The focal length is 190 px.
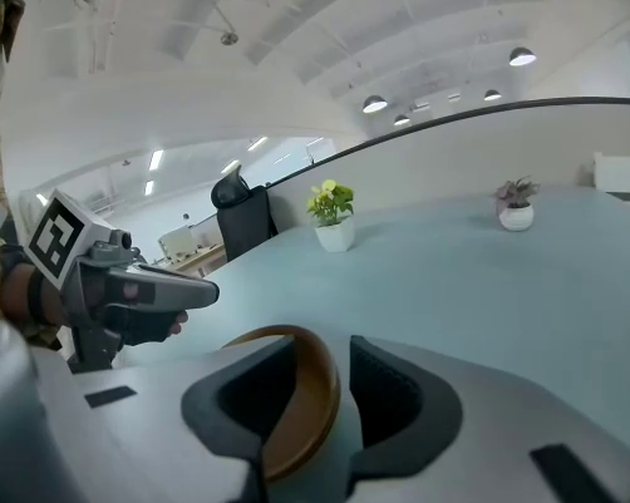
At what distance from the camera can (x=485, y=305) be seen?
5.96 inches

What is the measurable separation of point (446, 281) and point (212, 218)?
1678mm

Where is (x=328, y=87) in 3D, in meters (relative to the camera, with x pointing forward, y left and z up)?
(3.761, -0.297, 4.088)

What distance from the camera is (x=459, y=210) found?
39.9cm

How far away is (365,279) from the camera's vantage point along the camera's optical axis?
0.941ft

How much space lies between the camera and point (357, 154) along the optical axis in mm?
634

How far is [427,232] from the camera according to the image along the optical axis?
355mm

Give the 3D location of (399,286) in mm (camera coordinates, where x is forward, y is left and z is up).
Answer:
(240, -114, -48)

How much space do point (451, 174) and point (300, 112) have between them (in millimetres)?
4404

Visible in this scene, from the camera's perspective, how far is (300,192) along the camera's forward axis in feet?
2.821

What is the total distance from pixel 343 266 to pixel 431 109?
6.362 m

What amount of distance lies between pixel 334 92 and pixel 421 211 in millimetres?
5300

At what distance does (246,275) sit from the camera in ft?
1.633

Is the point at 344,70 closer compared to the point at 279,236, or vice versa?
the point at 279,236

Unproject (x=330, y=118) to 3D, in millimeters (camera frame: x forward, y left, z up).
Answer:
(4357, -396, 3536)

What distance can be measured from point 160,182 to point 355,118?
237.50 inches

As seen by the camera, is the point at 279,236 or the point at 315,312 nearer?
the point at 315,312

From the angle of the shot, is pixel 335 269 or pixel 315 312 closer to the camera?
pixel 315 312

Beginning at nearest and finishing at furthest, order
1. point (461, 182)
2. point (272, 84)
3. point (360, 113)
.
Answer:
1. point (461, 182)
2. point (272, 84)
3. point (360, 113)

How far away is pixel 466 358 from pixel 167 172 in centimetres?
604.4

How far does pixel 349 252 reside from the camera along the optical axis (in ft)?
1.320

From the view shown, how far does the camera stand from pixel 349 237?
1.369ft

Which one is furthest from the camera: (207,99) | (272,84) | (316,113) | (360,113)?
(360,113)
